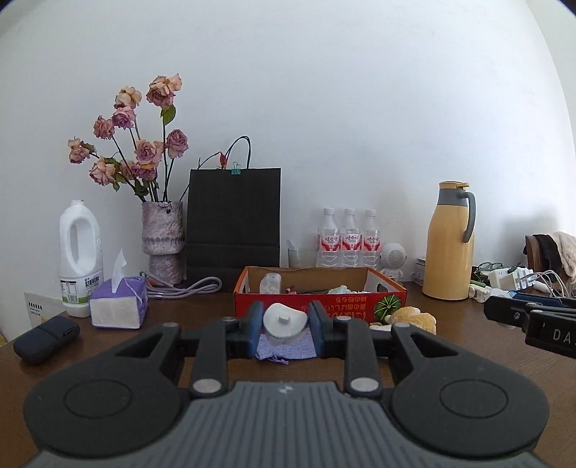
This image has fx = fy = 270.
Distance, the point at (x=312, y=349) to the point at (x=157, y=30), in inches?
Approximately 46.7 in.
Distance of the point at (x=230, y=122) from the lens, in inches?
Approximately 30.4 in.
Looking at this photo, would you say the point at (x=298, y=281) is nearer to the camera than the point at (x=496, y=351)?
No.
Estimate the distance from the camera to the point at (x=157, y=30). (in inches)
Approximately 28.3 in.
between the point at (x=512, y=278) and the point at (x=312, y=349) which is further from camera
The point at (x=512, y=278).
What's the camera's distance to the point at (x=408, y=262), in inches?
Approximately 32.6 in.
